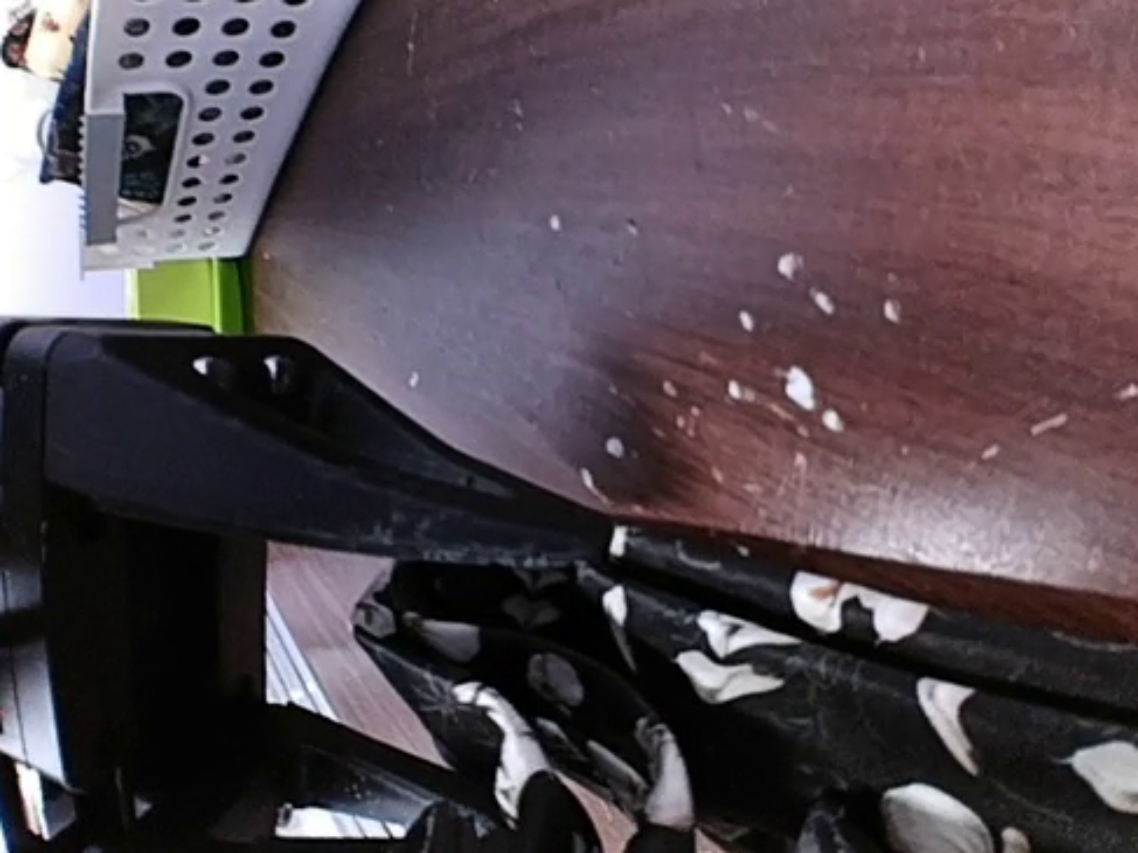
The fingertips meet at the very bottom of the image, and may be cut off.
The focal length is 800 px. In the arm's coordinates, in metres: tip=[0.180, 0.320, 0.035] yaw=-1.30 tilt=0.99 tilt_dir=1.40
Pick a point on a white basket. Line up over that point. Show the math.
White basket: pixel (220, 12)
Spot straight below the gripper: (632, 840)
Gap right in the image ≈ -0.153 m
Gap up in the image ≈ 0.170 m
Image right, in the arm's axes = (cos(yaw), sin(yaw)) = (cos(-1.30), sin(-1.30)) = (0.267, -0.964)
Image up, in the arm's axes = (-sin(yaw), cos(yaw)) = (0.964, 0.267)
Move = gap right · image right + gap up · image up = -0.153 · (0.267, -0.964) + 0.170 · (0.964, 0.267) = (0.123, 0.193) m
Goal = tip + move = (0.180, 0.320) + (0.123, 0.193) = (0.303, 0.513) m
Distance to move = √(0.123² + 0.193²) = 0.229 m
Lined up before moving (within 0.02 m)? 0.229 ≥ 0.02, so no
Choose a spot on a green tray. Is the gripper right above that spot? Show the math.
Green tray: pixel (204, 293)
Spot straight below the gripper: (632, 840)
Gap right in the image ≈ -0.331 m
Gap up in the image ≈ 0.106 m
Image right, in the arm's axes = (cos(yaw), sin(yaw)) = (cos(-1.30), sin(-1.30)) = (0.267, -0.964)
Image up, in the arm's axes = (-sin(yaw), cos(yaw)) = (0.964, 0.267)
Move = gap right · image right + gap up · image up = -0.331 · (0.267, -0.964) + 0.106 · (0.964, 0.267) = (0.014, 0.347) m
Goal = tip + move = (0.180, 0.320) + (0.014, 0.347) = (0.194, 0.667) m
Distance to move = √(0.014² + 0.347²) = 0.347 m
Lined up (within 0.02 m)? 0.347 ≥ 0.02, so no
